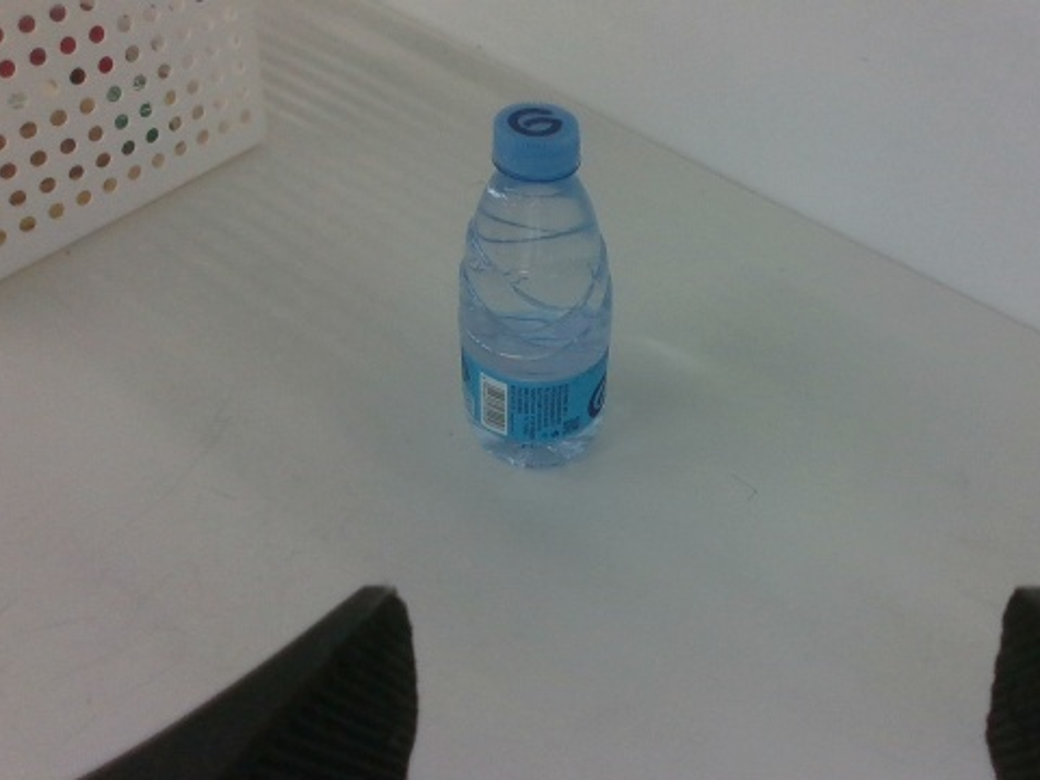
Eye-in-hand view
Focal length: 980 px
Q: How much jaw opening does the bottle require? Reply in plain English.
A: Just about 2.4 inches.
Q: please estimate depth for the bottle
Reply in plain English.
A: It's 15.0 inches away.
